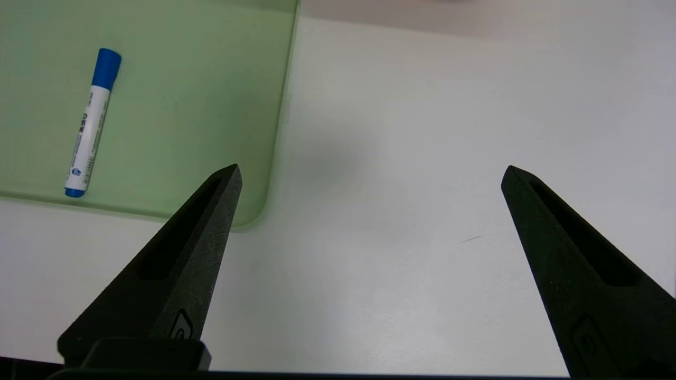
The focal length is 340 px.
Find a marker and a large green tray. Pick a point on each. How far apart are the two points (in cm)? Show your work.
Marker: at (109, 59), depth ≈ 32.9 cm
Large green tray: at (203, 48), depth ≈ 34.6 cm
Gap across the image ≈ 8.7 cm
Depth gap = 34.6 - 32.9 = 1.7 cm
Total distance = √(gap across the image² + depth gap²) = √(8.7² + 1.7²) = 8.9 cm
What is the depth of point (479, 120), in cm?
34.6
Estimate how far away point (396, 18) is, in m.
0.356
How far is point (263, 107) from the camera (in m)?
0.341
